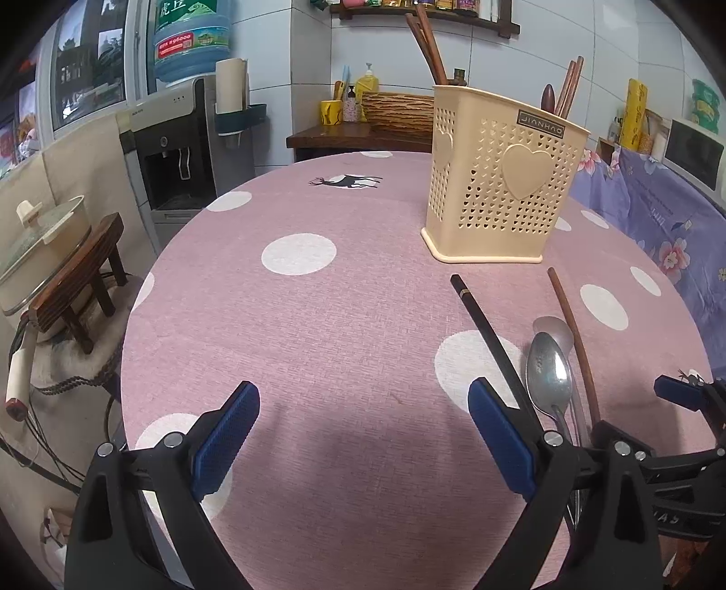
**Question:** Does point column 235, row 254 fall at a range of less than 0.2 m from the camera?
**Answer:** no

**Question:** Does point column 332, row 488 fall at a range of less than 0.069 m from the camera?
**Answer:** no

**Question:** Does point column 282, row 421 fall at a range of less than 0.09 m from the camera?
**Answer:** no

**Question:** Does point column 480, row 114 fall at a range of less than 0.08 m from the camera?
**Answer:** no

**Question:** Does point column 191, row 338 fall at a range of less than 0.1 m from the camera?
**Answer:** no

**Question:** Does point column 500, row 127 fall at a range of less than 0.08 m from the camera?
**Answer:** no

